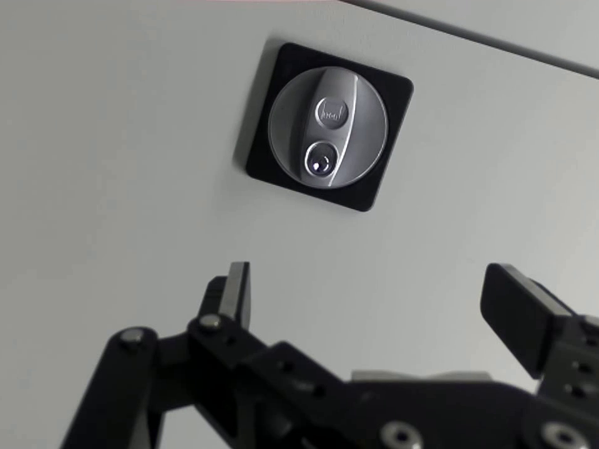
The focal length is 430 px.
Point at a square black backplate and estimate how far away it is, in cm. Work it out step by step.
Location: (299, 58)
Edges: (307, 194), (349, 60)
Size in pixels = sqrt((349 - 307)^2 + (194 - 60)^2) = 140 px
Physical size ≈ 8.6 cm
Distance from the camera = focal length * physical size / size in pixels = 430 * 8.6 / 140 = 26.4 cm
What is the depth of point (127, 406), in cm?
8.5
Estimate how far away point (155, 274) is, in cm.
29.5
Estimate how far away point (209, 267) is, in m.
0.293
